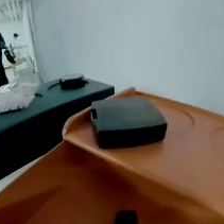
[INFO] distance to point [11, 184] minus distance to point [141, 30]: -282 mm
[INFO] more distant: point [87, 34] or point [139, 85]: point [87, 34]
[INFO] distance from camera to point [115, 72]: 572 mm
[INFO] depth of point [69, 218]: 138 mm
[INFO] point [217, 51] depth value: 242 mm
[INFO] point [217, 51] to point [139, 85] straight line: 239 mm
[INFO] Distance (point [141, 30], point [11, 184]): 418 mm
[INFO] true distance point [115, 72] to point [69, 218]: 499 mm
